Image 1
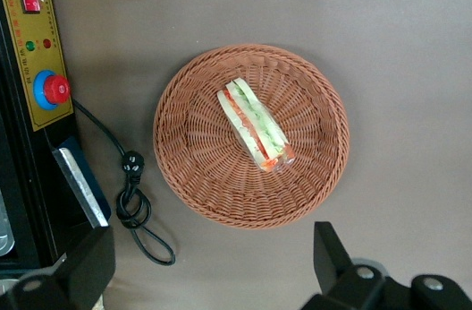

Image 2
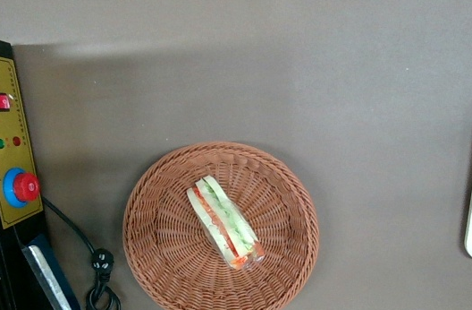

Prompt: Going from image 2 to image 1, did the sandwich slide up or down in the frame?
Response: up

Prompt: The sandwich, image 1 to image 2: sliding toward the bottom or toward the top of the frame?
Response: toward the bottom

